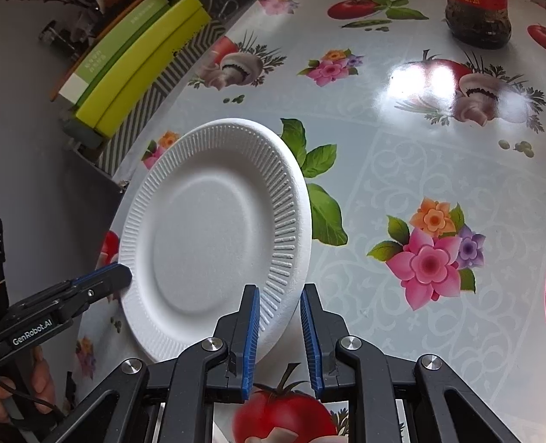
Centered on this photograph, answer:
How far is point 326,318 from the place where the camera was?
0.305 feet

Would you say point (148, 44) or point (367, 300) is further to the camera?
point (148, 44)

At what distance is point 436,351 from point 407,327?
0.02 metres

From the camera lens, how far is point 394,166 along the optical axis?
0.14 metres

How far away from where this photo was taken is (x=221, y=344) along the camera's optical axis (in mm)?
78

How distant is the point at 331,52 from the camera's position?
8.34 inches

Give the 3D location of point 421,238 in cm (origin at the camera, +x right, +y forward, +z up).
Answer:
(7.6, 12.1, -0.8)

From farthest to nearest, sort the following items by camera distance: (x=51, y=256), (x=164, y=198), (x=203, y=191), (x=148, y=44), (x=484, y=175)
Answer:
(x=51, y=256) → (x=148, y=44) → (x=164, y=198) → (x=203, y=191) → (x=484, y=175)

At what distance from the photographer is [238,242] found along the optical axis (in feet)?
0.51

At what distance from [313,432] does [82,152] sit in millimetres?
604

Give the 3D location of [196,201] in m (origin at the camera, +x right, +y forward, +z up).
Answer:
(-0.055, 0.187, 0.015)

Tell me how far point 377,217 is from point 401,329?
0.200 ft

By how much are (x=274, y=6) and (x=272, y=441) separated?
43.8 centimetres

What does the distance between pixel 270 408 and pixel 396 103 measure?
21.0 centimetres

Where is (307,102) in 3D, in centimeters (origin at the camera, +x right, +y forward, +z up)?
(2.7, 19.7, 9.6)

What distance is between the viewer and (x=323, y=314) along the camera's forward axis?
0.313ft

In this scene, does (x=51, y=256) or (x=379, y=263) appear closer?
(x=379, y=263)

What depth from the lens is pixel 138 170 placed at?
24.8 centimetres

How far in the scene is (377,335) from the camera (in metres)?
0.11

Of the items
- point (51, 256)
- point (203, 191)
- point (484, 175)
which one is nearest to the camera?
point (484, 175)

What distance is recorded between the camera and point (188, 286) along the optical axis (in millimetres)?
167

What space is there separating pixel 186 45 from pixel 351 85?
1.043ft
